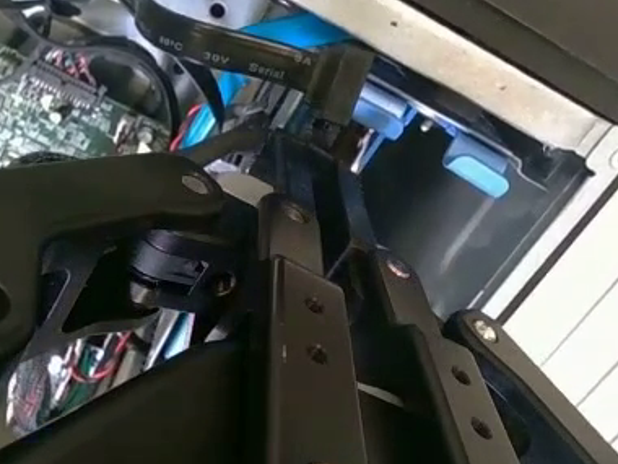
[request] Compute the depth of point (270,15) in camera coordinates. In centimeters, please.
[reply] It's about 19.7 centimeters away.
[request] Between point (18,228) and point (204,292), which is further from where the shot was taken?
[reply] Point (204,292) lies farther out.
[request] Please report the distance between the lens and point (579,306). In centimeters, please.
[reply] Estimated at 37.3 centimeters.
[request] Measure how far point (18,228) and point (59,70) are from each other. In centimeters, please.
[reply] They're about 22.2 centimeters apart.
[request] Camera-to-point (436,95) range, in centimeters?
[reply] I'd estimate 14.9 centimeters.
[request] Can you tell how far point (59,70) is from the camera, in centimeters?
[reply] Around 27.8 centimeters.
